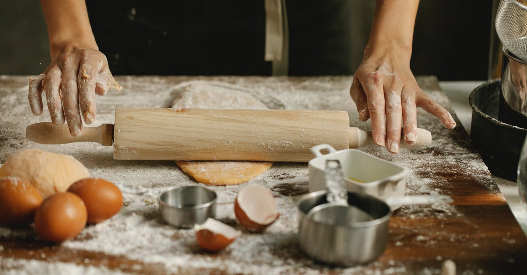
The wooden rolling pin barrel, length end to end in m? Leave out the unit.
0.435
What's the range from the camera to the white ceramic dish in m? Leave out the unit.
0.739
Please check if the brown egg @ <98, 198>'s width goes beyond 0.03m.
Yes.
